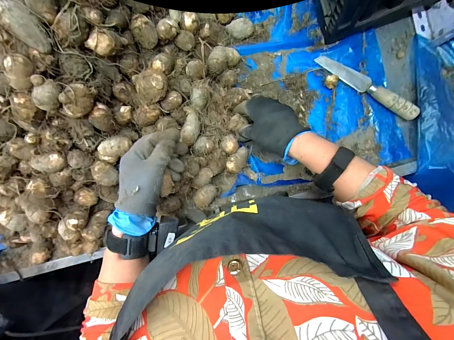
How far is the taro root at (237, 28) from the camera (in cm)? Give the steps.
Opposite edges: (225, 28), (254, 28)
Real size across the view ≈ 5.5 cm
Size in the image = 254 - 225 = 29 px
Focal length ≈ 220 px
Distance = focal length · real size / size in the image = 220 · 5.5 / 29 = 41.7 cm
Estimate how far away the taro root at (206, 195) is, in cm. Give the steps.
Opposite edges: (212, 184), (197, 207)
Real size across the view ≈ 5.3 cm
Size in the image = √((212 - 197)² + (207 - 184)²) = 27 px
Distance = focal length · real size / size in the image = 220 · 5.3 / 27 = 43.2 cm
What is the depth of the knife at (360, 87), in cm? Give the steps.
Opposite edges: (317, 57), (417, 116)
Real size across the view ≈ 21.7 cm
Size in the image = √((417 - 317)² + (116 - 57)²) = 116 px
Distance = focal length · real size / size in the image = 220 · 21.7 / 116 = 41.2 cm
